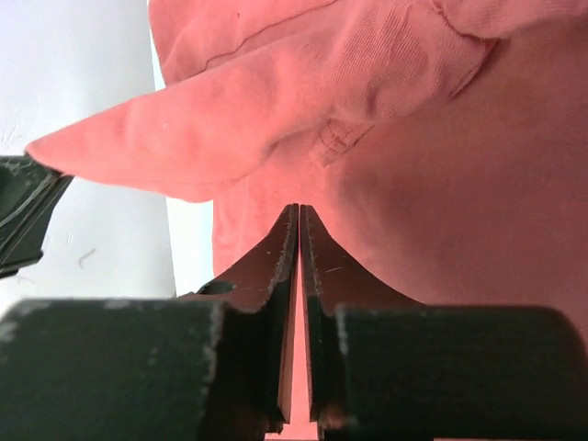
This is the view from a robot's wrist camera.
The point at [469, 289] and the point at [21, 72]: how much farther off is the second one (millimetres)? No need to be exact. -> 329 mm
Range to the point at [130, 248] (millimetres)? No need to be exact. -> 552 mm
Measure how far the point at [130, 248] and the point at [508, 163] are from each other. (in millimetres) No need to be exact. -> 556 mm
